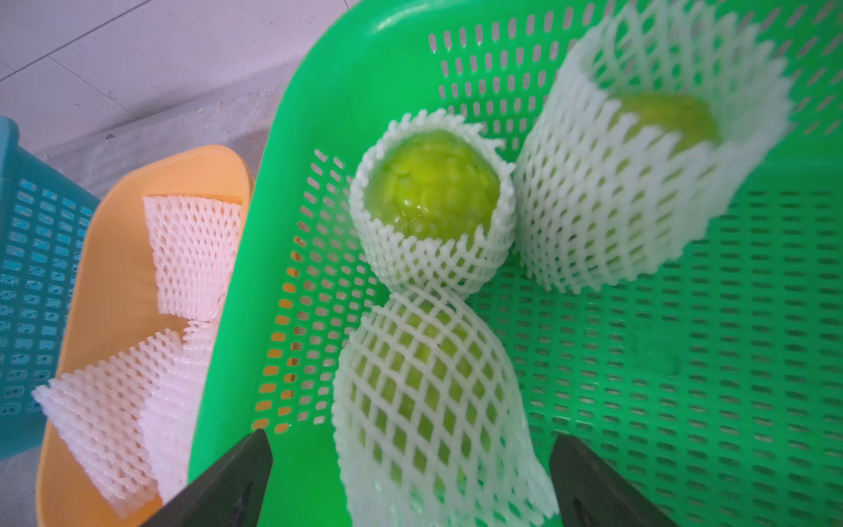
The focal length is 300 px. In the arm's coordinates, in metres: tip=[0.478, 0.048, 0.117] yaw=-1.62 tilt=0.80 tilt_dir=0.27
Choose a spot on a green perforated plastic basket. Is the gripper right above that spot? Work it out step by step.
Green perforated plastic basket: pixel (684, 364)
Where the gripper would land: (414, 444)
Offset right in the picture ≈ 0.119 m
Offset up in the picture ≈ 0.026 m
Picture right, in the arm's axes = (cos(yaw), sin(yaw)) = (cos(-1.62), sin(-1.62)) = (-0.049, -0.999)
Picture up, in the arm's axes = (-sin(yaw), cos(yaw)) = (0.999, -0.049)
Move = offset right * picture right + offset up * picture up = 0.119 * (-0.049, -0.999) + 0.026 * (0.999, -0.049) = (0.020, -0.120) m
Goal = tip + move = (0.478, 0.048) + (0.020, -0.120) = (0.498, -0.072) m
Distance to move = sqrt(0.020^2 + (-0.120)^2) = 0.122 m
Lined up (within 0.02 m)? 0.122 >= 0.02, so no
